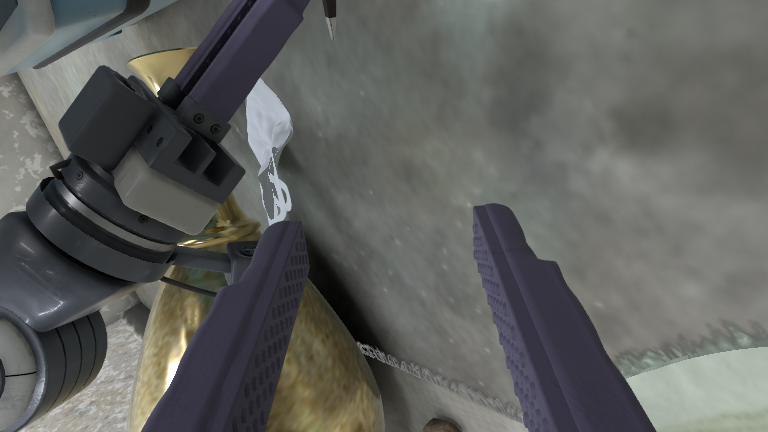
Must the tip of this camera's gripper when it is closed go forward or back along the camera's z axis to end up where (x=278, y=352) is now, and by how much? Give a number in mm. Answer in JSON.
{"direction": "back", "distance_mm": 45}

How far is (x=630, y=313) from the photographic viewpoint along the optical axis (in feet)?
1.227

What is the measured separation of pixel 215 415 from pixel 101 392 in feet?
6.589

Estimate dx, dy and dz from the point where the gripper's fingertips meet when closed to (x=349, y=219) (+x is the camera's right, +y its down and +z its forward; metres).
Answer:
(-0.040, -0.003, 0.443)

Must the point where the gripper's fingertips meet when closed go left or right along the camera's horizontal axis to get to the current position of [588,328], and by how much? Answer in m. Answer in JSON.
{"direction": "right", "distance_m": 0.036}

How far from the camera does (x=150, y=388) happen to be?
588mm

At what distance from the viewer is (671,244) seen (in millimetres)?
326

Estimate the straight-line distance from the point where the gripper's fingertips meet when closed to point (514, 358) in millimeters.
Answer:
68

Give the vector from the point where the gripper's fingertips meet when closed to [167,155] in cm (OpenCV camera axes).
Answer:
(-9.1, -3.2, 6.1)

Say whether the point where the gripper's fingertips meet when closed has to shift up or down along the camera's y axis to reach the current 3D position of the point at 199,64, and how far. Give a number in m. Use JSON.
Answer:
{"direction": "up", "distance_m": 0.079}

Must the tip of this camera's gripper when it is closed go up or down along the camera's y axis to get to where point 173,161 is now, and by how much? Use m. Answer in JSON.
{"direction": "up", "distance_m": 0.029}

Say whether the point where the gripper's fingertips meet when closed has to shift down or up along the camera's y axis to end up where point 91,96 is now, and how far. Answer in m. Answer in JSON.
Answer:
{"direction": "up", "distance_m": 0.058}

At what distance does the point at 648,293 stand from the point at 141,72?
54.3cm

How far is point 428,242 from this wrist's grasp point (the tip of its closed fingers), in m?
0.351

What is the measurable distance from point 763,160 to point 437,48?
0.701ft

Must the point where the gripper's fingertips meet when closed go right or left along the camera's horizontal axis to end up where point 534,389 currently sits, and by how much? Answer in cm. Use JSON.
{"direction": "right", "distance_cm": 2.4}

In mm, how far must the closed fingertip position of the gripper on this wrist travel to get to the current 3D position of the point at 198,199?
116

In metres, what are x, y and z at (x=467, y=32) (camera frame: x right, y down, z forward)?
(0.055, -0.122, 0.367)

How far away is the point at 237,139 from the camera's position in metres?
0.745

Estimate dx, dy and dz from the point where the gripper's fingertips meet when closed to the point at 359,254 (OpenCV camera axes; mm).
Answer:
(-30, 37, 464)
